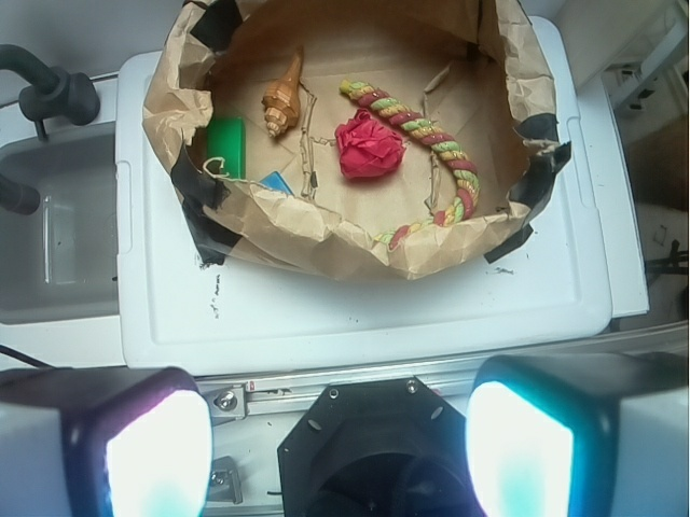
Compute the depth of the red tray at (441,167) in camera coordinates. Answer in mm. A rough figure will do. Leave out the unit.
Can't see any red tray
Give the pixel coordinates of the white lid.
(355,311)
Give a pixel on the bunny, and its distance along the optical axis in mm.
Bunny not found
